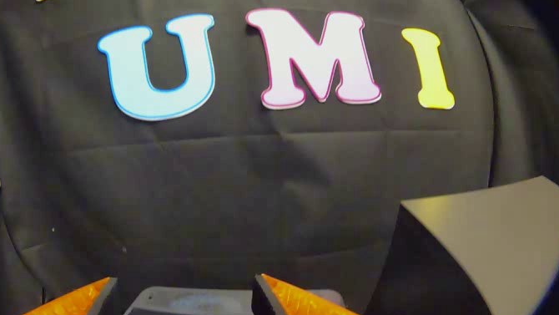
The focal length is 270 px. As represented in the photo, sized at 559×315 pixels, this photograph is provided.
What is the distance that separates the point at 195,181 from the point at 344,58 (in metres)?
0.562

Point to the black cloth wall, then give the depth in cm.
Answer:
[180, 190], 67.0 cm

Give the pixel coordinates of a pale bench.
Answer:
(506,240)

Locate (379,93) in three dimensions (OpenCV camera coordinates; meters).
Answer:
(0.297, -0.203, 0.732)

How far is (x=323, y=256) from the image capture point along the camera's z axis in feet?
2.489

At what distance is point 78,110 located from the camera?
0.594m

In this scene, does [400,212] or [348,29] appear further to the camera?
[348,29]

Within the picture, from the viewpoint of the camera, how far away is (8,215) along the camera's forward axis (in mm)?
536

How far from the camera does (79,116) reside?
596 mm

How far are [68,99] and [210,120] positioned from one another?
419 mm

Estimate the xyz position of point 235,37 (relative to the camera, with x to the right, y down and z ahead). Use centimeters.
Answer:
(-8.9, -35.9, 64.7)

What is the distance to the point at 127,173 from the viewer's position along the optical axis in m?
0.641

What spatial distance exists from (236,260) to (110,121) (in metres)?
0.567

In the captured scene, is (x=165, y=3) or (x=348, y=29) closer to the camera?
(x=165, y=3)

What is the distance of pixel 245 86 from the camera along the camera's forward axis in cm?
66.7

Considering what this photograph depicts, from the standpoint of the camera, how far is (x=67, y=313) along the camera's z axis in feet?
0.229

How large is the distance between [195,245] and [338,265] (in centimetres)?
43.9

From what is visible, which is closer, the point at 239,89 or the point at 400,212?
the point at 400,212

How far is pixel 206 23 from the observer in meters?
0.629
